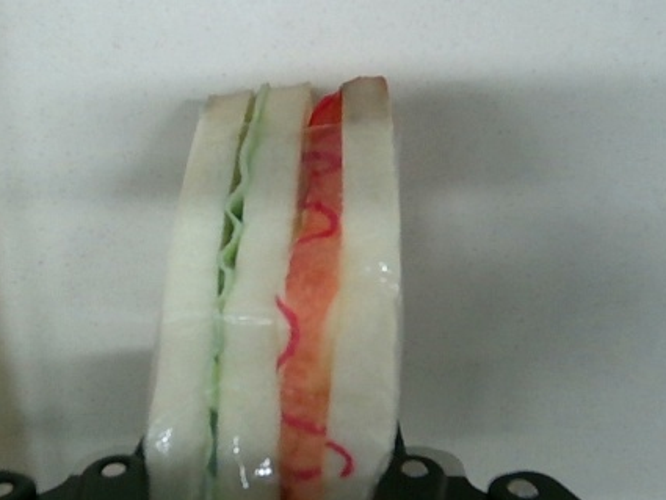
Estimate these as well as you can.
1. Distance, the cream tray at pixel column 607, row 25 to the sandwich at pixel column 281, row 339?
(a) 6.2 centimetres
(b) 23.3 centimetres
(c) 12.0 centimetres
(c) 12.0 centimetres
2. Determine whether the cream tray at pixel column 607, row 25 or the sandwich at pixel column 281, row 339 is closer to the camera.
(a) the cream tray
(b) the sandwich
(b) the sandwich
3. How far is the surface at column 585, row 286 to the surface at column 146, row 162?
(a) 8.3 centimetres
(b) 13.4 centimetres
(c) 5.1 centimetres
(b) 13.4 centimetres
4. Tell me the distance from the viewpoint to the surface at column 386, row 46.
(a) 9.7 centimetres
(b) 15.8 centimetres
(b) 15.8 centimetres
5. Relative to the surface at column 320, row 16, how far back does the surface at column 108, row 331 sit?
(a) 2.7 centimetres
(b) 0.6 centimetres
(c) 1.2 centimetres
(a) 2.7 centimetres
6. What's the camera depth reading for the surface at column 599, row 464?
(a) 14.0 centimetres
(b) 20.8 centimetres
(b) 20.8 centimetres
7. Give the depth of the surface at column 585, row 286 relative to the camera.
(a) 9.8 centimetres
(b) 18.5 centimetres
(b) 18.5 centimetres
